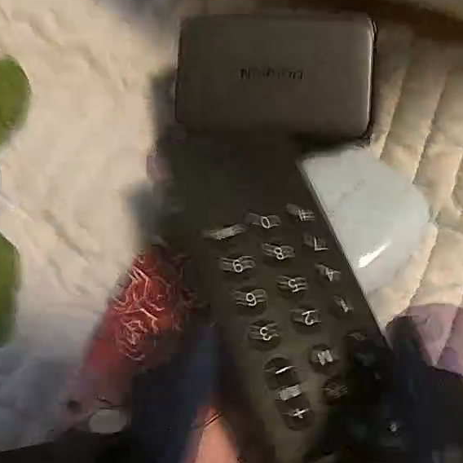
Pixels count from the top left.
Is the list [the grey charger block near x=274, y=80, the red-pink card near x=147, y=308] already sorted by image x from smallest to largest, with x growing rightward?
no
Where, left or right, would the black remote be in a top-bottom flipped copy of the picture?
right
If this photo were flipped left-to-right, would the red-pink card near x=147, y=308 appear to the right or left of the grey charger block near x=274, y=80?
right
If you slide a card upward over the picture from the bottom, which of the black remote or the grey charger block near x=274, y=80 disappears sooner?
the black remote
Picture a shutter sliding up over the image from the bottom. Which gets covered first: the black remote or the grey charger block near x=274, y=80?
the black remote
